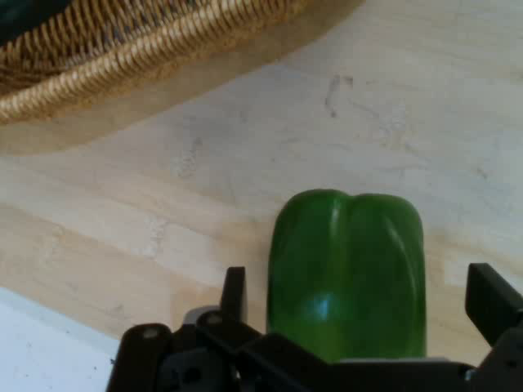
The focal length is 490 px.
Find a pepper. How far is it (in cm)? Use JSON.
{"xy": [346, 298], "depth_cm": 17.8}
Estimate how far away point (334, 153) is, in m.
0.247
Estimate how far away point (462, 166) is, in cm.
23.4
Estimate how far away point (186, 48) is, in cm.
19.8
